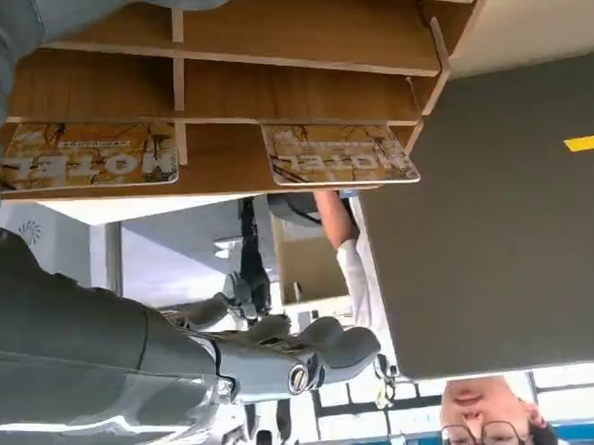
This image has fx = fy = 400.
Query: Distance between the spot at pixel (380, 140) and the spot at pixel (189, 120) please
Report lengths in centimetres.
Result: 8 centimetres.
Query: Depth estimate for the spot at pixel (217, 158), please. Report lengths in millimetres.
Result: 181 millimetres.
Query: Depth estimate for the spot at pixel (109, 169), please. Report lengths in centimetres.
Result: 13 centimetres.
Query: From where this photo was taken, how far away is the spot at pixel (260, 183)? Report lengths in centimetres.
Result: 18 centimetres.
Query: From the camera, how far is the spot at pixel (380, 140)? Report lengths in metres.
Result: 0.17 metres.
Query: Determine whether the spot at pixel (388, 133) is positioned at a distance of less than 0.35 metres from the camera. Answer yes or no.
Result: Yes.
